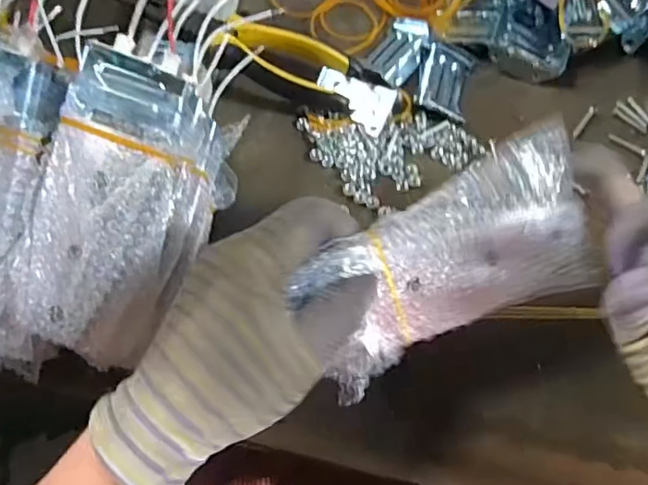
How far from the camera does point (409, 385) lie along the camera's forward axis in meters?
0.33

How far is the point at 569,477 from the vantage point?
0.32 meters

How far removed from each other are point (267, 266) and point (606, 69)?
34.0 cm

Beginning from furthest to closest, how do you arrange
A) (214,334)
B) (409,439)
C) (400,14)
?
(400,14) > (409,439) > (214,334)

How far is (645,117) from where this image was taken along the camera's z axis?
40.5cm

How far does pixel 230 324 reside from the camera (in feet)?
0.76

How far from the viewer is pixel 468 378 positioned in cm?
33.8

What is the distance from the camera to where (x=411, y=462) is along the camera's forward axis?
318mm

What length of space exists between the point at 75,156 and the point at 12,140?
0.106 feet

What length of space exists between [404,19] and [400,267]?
10.21 inches

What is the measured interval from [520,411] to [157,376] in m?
0.22

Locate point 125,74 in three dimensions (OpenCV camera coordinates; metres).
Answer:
(-0.101, -0.086, 0.279)

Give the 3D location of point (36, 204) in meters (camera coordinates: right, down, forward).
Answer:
(-0.151, -0.020, 0.289)

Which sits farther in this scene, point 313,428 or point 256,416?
point 313,428

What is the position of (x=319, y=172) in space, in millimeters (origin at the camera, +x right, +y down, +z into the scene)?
(-3, -50, 398)

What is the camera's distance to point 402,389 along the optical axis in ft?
1.09

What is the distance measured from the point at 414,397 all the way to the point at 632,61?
1.029 ft

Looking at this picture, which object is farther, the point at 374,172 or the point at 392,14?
the point at 392,14

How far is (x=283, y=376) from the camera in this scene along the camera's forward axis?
23.2 centimetres

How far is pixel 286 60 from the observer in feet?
1.35

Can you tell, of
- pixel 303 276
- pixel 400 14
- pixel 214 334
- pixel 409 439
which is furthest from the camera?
pixel 400 14

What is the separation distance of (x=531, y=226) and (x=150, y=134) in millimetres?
196

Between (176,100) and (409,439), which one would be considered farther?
(409,439)
